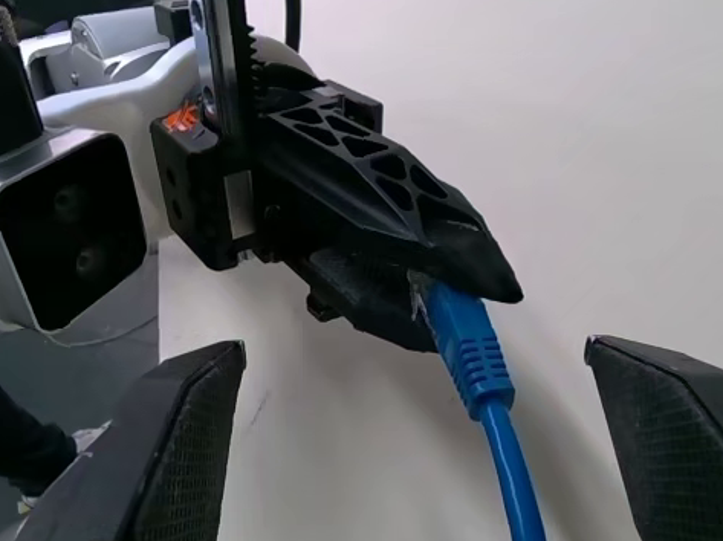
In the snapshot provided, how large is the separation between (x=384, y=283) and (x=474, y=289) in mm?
29

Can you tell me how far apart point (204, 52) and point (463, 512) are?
0.494ft

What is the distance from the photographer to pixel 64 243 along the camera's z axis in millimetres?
146

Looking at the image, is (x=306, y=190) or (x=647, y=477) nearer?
(x=647, y=477)

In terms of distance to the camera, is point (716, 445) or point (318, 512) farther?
point (318, 512)

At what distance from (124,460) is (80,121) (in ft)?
0.426

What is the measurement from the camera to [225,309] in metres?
0.284

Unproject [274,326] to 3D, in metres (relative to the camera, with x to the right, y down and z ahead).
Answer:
(-0.038, 0.025, 0.266)

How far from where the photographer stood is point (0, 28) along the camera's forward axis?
0.137 metres

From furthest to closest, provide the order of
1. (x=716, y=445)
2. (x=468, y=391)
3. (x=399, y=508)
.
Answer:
(x=399, y=508) > (x=468, y=391) > (x=716, y=445)

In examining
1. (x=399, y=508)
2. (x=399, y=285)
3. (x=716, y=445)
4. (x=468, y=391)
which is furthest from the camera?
(x=399, y=508)

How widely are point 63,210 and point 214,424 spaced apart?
0.086m

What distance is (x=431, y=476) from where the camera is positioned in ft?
0.642

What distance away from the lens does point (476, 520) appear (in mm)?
182

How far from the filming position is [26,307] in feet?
0.467

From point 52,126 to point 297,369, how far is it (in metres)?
0.128

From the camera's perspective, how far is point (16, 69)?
0.458ft

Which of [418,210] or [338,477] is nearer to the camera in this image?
[418,210]

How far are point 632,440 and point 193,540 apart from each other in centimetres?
6.3

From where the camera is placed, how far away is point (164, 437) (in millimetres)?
67

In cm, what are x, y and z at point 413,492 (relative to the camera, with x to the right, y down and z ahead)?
(1.7, 7.3, 19.4)

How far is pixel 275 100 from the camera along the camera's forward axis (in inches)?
6.38

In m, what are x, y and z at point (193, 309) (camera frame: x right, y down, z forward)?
(-0.081, 0.019, 0.291)
